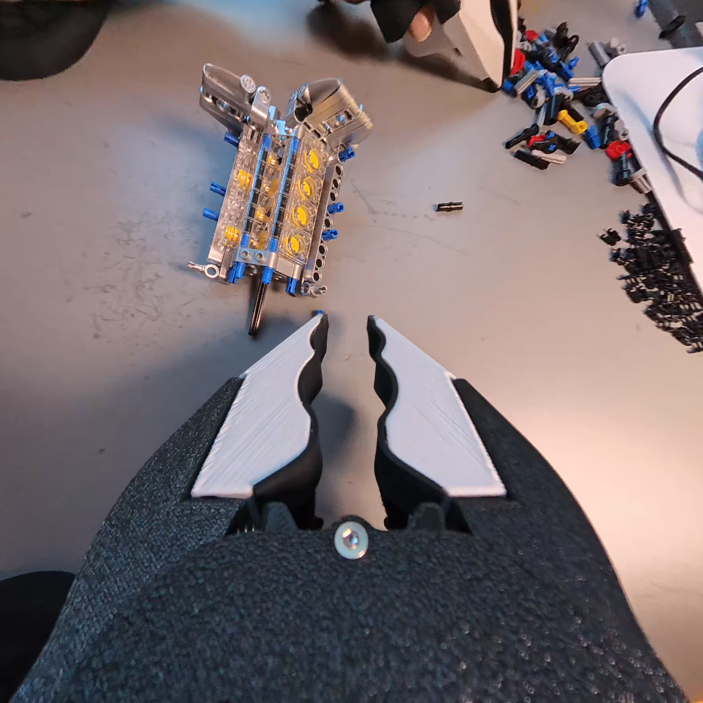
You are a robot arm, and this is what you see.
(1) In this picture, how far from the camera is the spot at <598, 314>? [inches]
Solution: 7.2 in
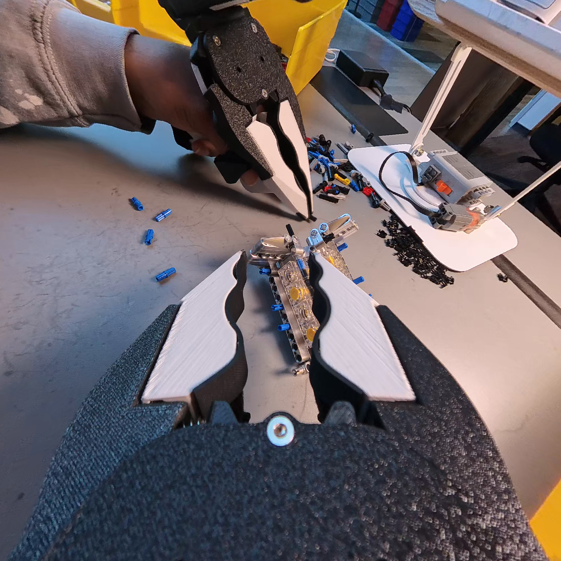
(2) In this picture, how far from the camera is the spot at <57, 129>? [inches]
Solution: 9.8 in
